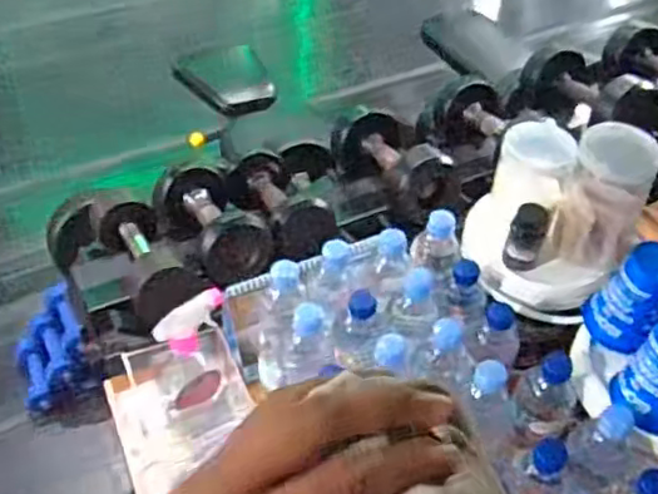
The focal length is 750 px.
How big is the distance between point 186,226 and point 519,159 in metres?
0.542

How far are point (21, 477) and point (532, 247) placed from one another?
1923 millimetres

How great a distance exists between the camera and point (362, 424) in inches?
10.93

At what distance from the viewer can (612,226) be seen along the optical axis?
92.9cm

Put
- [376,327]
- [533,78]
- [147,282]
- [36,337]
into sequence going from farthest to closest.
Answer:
[36,337] → [533,78] → [147,282] → [376,327]

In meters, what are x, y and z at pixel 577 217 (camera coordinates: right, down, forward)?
(0.304, -0.036, 0.910)

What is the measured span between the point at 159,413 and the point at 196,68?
163.2 centimetres

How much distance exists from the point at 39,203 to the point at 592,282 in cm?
215.2

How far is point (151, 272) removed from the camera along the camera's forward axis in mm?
1016

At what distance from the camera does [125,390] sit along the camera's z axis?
102.1cm

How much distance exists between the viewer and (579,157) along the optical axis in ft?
2.932

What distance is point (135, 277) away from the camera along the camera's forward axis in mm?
1027

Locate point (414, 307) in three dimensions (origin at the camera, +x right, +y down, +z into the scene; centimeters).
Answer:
(10.2, 7.3, 90.0)

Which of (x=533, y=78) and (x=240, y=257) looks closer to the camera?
(x=240, y=257)

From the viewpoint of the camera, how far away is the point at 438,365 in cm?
85.7

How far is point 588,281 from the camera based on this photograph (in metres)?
0.921

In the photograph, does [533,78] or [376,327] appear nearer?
[376,327]

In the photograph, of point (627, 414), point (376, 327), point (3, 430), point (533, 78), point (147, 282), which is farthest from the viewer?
point (3, 430)

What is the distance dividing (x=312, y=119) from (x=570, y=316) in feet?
5.770

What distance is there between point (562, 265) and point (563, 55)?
2.477ft

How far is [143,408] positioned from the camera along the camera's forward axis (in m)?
1.018

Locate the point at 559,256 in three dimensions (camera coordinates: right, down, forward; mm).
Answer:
(295, 12, 952)

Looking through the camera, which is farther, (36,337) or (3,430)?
(3,430)
